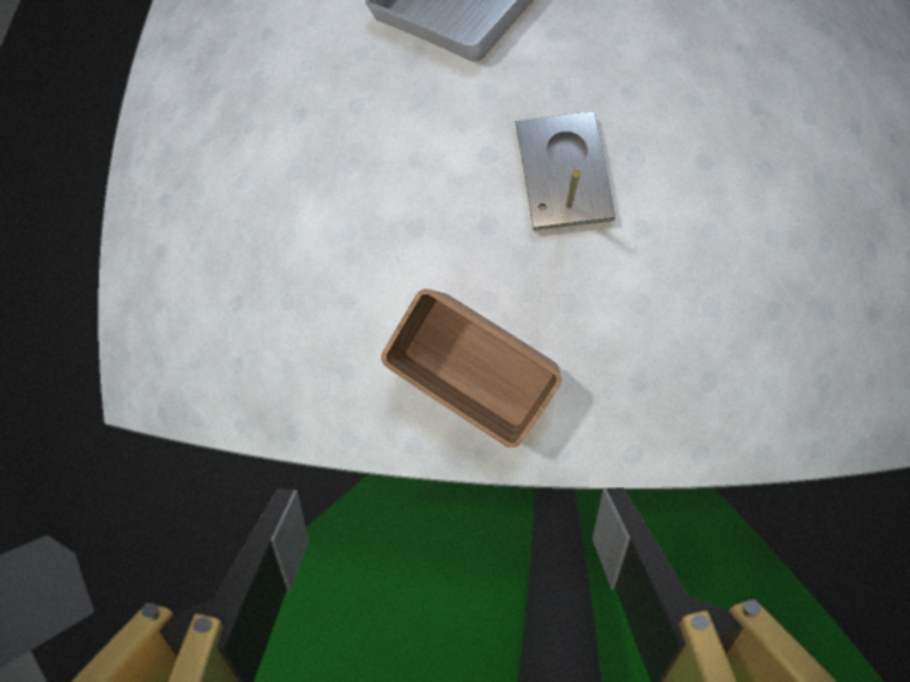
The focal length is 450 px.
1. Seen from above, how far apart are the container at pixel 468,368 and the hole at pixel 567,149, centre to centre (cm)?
14.3 centimeters
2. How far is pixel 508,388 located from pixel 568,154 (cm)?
15.3 centimeters
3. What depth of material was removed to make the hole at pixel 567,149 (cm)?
0.7 centimeters
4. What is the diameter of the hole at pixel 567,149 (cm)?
2.6 centimeters
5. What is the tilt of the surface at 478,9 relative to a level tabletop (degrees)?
0°
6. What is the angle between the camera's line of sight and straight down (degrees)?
11°
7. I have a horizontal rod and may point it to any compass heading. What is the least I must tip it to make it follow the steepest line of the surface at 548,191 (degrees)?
0°
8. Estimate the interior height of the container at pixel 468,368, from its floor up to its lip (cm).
4.0 centimeters
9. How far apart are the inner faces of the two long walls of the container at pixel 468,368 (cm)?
4.4 centimeters
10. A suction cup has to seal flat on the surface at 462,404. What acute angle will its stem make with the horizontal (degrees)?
1°
